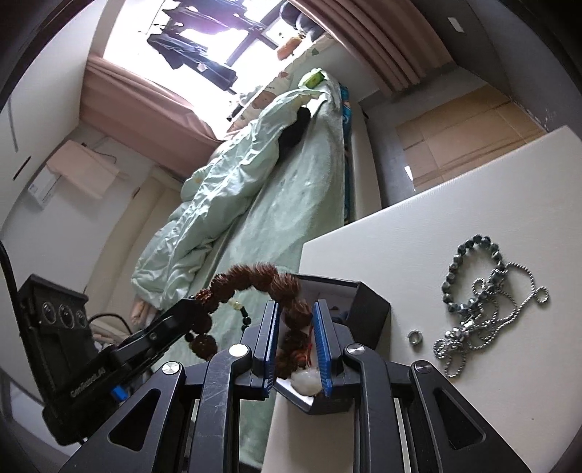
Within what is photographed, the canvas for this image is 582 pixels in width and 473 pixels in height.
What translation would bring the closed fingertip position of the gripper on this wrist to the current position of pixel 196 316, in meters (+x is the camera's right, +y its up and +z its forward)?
(-0.066, -0.007, 0.004)

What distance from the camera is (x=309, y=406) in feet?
0.47

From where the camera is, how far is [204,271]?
73.5 centimetres

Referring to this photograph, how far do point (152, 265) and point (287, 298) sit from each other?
4.447 ft

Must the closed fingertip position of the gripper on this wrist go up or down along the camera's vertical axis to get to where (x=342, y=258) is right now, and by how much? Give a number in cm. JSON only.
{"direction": "up", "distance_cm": 2.7}

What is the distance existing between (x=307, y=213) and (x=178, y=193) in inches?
90.10

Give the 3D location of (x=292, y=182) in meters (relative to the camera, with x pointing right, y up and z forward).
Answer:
(-0.004, 0.162, 0.522)

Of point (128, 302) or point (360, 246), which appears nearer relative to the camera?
point (360, 246)

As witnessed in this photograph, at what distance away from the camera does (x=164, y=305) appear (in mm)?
979

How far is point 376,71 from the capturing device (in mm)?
984

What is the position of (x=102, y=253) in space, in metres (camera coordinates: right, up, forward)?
(-1.851, -0.031, 1.568)

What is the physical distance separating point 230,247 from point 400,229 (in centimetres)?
49.3

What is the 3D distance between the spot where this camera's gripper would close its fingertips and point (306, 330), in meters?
0.02

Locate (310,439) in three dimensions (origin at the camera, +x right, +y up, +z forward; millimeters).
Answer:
(17, -195, 170)

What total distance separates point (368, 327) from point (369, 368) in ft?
0.39

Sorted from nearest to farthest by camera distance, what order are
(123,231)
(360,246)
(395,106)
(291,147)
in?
(360,246) < (291,147) < (395,106) < (123,231)

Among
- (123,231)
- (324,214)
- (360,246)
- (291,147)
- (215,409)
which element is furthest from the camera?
(123,231)

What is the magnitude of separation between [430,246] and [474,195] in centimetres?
7.4

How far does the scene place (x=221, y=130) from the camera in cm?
176.6

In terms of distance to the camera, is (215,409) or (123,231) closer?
(215,409)

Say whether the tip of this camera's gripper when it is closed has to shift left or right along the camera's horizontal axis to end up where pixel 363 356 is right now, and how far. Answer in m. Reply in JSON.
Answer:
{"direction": "right", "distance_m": 0.024}

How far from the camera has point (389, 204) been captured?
2.754 feet

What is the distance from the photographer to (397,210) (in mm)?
241

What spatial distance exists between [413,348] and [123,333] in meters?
2.11

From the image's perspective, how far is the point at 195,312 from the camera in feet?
0.44

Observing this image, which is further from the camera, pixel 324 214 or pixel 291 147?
pixel 291 147

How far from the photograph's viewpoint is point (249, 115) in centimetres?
154.5
